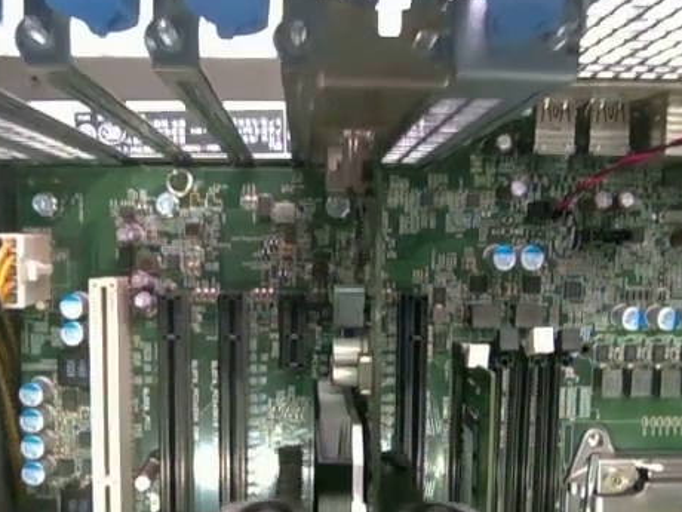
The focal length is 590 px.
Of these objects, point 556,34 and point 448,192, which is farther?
point 448,192

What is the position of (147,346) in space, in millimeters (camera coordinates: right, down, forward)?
(-66, 31, 196)

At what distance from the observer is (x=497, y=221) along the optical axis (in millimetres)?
205

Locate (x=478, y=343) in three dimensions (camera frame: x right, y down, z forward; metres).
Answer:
(0.048, 0.031, 0.204)

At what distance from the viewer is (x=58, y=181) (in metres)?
0.20

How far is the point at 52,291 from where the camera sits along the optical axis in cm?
19.4

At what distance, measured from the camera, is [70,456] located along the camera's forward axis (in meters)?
0.20

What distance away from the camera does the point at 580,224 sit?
0.21m

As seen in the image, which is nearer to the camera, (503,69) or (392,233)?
(503,69)

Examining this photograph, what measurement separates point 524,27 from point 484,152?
0.12 meters

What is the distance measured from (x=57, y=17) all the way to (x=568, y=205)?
15.2 cm

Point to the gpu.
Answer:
(340, 484)

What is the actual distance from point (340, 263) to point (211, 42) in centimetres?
11.7

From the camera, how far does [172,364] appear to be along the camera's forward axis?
197 mm

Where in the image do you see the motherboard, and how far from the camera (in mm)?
(255,247), 200 mm

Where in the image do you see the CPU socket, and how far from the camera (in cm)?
[672,499], 20.7 cm

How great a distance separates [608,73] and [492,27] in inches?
3.72

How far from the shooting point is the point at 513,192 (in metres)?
0.19

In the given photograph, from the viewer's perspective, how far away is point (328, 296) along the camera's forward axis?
202mm

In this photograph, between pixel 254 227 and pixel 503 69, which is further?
pixel 254 227
